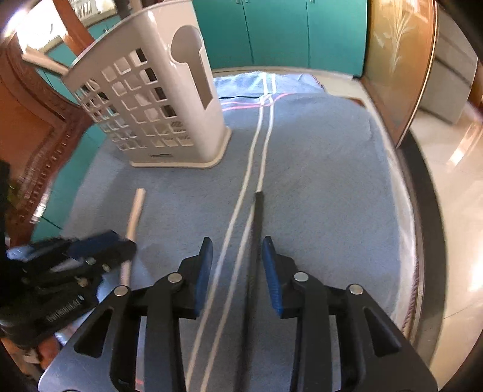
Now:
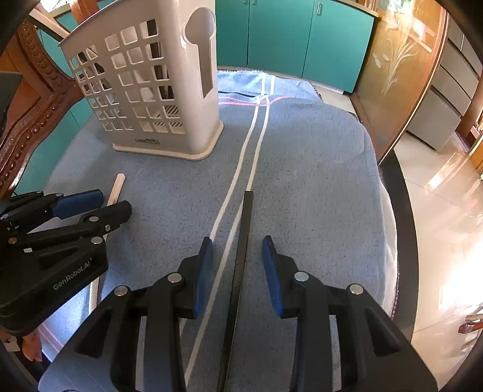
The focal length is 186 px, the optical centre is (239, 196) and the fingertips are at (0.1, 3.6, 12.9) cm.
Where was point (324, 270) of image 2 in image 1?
[337, 264]
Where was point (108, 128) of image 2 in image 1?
[123, 148]
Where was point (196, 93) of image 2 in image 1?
[196, 106]
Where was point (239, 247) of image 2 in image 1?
[253, 247]
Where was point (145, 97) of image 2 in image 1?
[150, 117]
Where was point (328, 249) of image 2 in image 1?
[340, 242]
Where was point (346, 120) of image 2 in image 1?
[350, 108]
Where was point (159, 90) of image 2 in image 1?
[161, 110]
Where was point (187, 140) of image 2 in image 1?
[197, 150]
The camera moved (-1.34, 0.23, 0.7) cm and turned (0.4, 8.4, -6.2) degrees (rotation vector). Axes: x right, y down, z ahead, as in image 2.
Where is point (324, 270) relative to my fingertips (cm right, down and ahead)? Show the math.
In image 1: (337, 264)
Lens distortion: large, but it has little effect on this depth
Without the rotation = (337, 264) rotated by (-0.4, -8.4, 6.2) degrees = (297, 270)
Parallax in x = 297 - 324 = -27 px
Pixels from centre = 297 - 239 = 58 px
Depth = (focal length * move right - pixels from centre * move ahead) / parallax = (186 * (-1.34) - 58 * 0.7) / (-27) = (-249.24 - 40.6) / (-27) = -289.84 / (-27) = 10.7 cm
Right of the camera ≈ 5.7 cm
Down from the camera ≈ 5.0 cm
From the fingertips = (right, down, depth) - fingertips = (5.7, 5.0, 10.7) - (0.1, 3.6, 12.9) = (5.6, 1.4, -2.2) cm
Would the fingertips close on that exact spot? no
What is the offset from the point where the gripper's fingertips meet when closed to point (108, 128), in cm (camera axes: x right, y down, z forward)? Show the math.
In image 1: (123, 148)
Lens distortion: too large to triangulate
Depth ≈ 15.5 cm
Right of the camera ≈ -14.1 cm
Down from the camera ≈ -7.4 cm
From the fingertips = (right, down, depth) - fingertips = (-14.1, -7.4, 15.5) - (0.1, 3.6, 12.9) = (-14.2, -11.0, 2.6) cm
Would the fingertips close on that exact spot? no
